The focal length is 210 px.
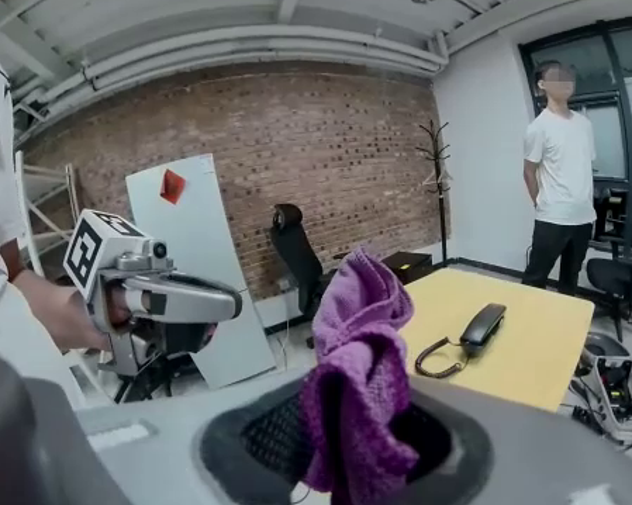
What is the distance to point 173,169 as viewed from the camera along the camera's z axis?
3.572ft

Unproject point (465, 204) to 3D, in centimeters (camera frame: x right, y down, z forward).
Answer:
(185.9, -64.3, 225.9)

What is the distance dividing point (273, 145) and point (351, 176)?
2.601 feet

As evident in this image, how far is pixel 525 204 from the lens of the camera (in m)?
1.524

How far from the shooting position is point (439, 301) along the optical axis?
59.8 centimetres

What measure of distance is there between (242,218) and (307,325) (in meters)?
1.170

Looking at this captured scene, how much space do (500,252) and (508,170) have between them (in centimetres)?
94.4

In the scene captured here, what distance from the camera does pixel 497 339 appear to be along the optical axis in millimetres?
358

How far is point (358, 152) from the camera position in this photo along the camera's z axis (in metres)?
2.040

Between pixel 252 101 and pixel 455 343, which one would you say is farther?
pixel 252 101

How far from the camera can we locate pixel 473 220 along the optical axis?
2189 millimetres

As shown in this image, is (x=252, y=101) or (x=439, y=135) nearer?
(x=252, y=101)

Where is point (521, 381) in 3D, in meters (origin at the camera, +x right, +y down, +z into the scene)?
(0.369, 0.236, 0.236)

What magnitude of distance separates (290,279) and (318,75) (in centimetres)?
204.0

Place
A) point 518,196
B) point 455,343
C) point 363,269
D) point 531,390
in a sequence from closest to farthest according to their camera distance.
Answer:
point 363,269
point 531,390
point 455,343
point 518,196

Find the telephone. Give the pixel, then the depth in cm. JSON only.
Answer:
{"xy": [482, 324], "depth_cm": 33.8}

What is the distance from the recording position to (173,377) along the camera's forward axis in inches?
56.62

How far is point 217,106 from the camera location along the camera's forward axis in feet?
5.278
